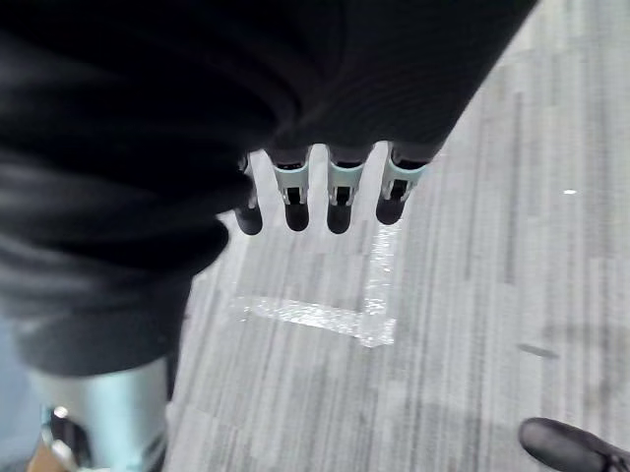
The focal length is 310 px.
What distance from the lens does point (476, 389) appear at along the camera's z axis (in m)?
0.57

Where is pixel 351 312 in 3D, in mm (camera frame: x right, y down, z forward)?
(123, 148, 750)

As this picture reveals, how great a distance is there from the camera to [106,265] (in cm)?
8.0

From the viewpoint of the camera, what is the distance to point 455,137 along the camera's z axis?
71.1 centimetres

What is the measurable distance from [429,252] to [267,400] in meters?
0.57

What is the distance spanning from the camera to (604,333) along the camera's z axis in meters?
0.49

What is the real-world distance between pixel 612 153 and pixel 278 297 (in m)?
0.77

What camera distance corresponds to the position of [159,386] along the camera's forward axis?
117mm

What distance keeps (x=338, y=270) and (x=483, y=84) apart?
0.54m

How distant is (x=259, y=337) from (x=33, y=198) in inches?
34.76

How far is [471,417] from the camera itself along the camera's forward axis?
56.8 cm

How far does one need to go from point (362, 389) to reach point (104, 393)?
67.2 cm

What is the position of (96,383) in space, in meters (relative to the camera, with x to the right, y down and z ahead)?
(-0.066, 0.043, 0.101)

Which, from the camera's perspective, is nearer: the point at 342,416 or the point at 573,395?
the point at 573,395

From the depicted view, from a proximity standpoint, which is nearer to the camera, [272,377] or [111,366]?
[111,366]

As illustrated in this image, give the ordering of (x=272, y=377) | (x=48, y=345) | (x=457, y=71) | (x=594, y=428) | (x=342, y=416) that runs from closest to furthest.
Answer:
(x=457, y=71) → (x=48, y=345) → (x=594, y=428) → (x=342, y=416) → (x=272, y=377)

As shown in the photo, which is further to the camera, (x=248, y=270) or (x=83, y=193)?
(x=248, y=270)

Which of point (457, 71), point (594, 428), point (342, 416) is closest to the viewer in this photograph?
point (457, 71)

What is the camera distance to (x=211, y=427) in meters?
0.94

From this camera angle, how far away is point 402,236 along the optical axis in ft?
2.38

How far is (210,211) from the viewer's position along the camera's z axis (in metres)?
0.06

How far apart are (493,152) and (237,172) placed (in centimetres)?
75.2

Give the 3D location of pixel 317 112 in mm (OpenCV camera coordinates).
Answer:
(4, -31, 69)
